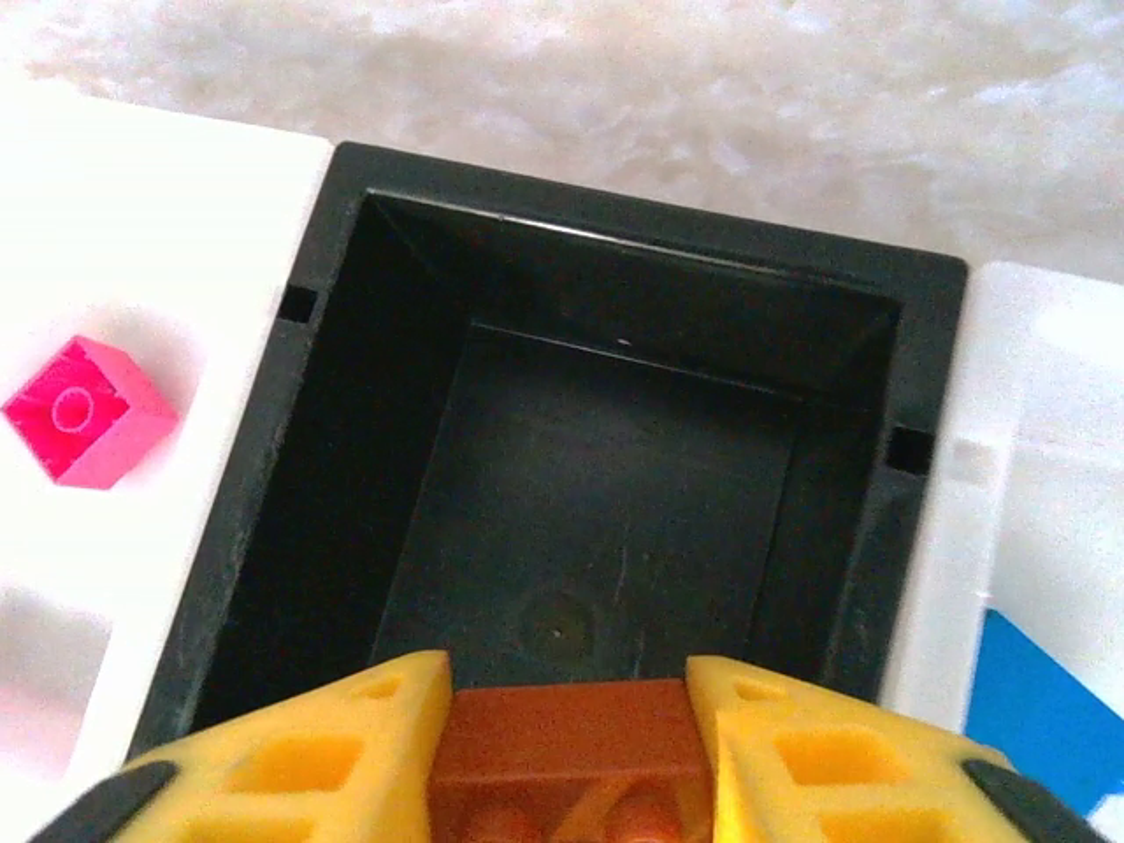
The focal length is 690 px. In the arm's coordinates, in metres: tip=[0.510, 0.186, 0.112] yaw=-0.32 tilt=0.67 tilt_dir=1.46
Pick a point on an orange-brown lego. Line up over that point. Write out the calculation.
Orange-brown lego: pixel (599, 763)
Where the gripper would land: (567, 689)
Gap right in the picture: about 0.007 m
Gap up in the picture: about -0.004 m
Picture right, in the arm's axes = (cos(yaw), sin(yaw)) = (cos(-0.32), sin(-0.32)) = (0.949, -0.315)
Picture up, in the arm's axes = (-sin(yaw), cos(yaw)) = (0.315, 0.949)
Move = gap right * picture right + gap up * picture up = 0.007 * (0.949, -0.315) + (-0.004) * (0.315, 0.949) = (0.005, -0.006) m
New position = tip + move = (0.510, 0.186) + (0.005, -0.006) = (0.515, 0.180) m
Length of the move = sqrt(0.005^2 + (-0.006)^2) = 0.008 m
Lined up already (within 0.02 m)? 0.008 < 0.02, so yes
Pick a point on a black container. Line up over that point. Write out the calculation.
Black container: pixel (568, 434)
Where the gripper would land: (567, 689)
Gap right in the picture: about -0.014 m
Gap up in the picture: about 0.054 m
Picture right, in the arm's axes = (cos(yaw), sin(yaw)) = (cos(-0.32), sin(-0.32)) = (0.949, -0.315)
Picture up, in the arm's axes = (-sin(yaw), cos(yaw)) = (0.315, 0.949)
Move = gap right * picture right + gap up * picture up = -0.014 * (0.949, -0.315) + 0.054 * (0.315, 0.949) = (0.004, 0.056) m
New position = tip + move = (0.510, 0.186) + (0.004, 0.056) = (0.514, 0.242) m
Length of the move = sqrt(0.004^2 + 0.056^2) = 0.056 m
Lined up already (within 0.02 m)? 0.056 >= 0.02, so no
